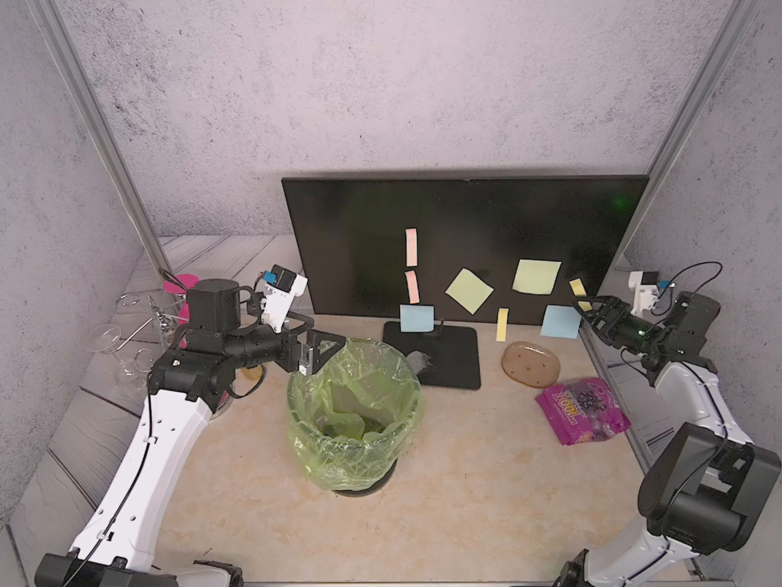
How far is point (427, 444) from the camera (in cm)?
96.6
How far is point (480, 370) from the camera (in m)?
1.09
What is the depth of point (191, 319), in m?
0.53
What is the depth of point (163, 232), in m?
1.07
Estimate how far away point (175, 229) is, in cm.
106.1
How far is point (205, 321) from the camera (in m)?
0.53
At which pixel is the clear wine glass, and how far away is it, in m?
(107, 337), 0.803 m
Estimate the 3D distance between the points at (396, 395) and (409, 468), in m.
0.21
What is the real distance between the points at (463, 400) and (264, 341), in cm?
61.1
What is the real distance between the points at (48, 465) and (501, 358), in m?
1.00
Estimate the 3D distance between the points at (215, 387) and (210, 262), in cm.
73.7
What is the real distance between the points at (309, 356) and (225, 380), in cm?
12.3
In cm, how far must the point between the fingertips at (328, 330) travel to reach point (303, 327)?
5.2
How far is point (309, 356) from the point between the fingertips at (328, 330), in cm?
10.5
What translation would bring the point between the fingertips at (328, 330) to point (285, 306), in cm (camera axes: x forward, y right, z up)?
-8.7, -5.6, 3.2
